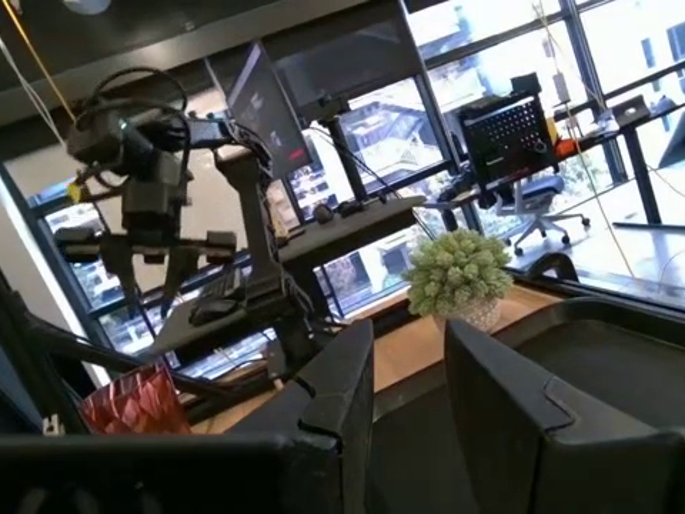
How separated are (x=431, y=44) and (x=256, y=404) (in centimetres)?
378.4

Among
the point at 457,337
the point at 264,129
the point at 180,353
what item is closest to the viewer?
the point at 457,337

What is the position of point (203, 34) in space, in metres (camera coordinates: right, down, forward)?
(-1.035, -1.661, 3.514)

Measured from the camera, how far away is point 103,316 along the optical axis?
374.6cm

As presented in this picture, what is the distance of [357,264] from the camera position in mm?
3465

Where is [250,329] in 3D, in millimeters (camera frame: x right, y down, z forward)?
(-217, 172, 1118)

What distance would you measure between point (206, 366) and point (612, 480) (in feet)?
3.562

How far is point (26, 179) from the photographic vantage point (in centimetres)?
364.3

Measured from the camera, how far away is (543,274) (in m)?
0.703

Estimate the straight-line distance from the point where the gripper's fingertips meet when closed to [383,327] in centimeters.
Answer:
70.5

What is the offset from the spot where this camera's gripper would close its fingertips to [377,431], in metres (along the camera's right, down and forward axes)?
(0.022, 0.176, 0.404)

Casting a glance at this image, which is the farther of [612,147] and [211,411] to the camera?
[612,147]

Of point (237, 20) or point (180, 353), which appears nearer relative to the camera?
point (180, 353)

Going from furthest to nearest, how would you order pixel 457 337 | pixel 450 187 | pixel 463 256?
pixel 450 187 → pixel 463 256 → pixel 457 337

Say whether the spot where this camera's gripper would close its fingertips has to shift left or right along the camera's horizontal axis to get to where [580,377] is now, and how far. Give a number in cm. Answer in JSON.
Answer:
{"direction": "right", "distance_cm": 22.1}

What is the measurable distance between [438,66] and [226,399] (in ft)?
12.148

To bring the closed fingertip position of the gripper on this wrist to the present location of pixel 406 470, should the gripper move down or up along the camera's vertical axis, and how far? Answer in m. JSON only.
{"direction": "down", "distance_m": 0.181}

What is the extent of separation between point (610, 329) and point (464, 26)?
396.5 centimetres

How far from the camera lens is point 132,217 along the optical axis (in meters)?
0.518

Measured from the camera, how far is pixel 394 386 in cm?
55.8

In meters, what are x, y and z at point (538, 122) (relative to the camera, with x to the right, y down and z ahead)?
(1.063, -0.730, 2.437)

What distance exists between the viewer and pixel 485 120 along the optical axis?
2422 mm

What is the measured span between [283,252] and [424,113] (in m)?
2.911

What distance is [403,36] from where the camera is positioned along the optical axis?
3761 mm

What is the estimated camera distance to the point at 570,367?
0.474 meters

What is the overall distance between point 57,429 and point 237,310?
1.611ft

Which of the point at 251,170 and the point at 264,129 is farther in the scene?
the point at 264,129
